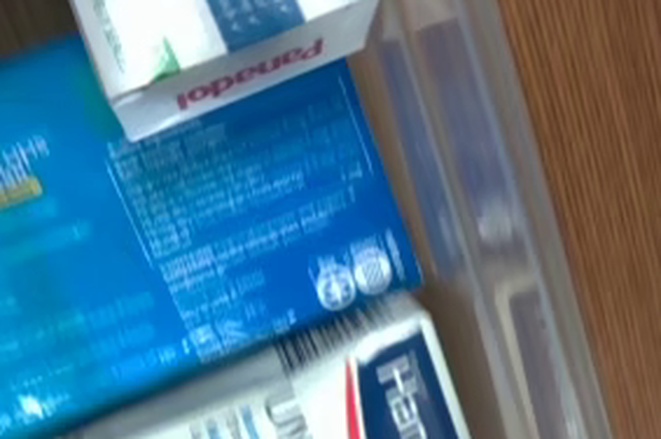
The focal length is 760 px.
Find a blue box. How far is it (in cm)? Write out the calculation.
Pixel: (89, 260)
Edges: (48, 47), (184, 374)
Size in pixels = √((184 − 48)² + (374 − 47)²) = 354 px
Actual size ≈ 7.5 cm
Distance = focal length × actual size / size in pixels = 760 × 7.5 / 354 = 16.1 cm
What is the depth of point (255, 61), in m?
0.149
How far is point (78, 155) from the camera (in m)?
0.158
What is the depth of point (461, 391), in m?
0.225
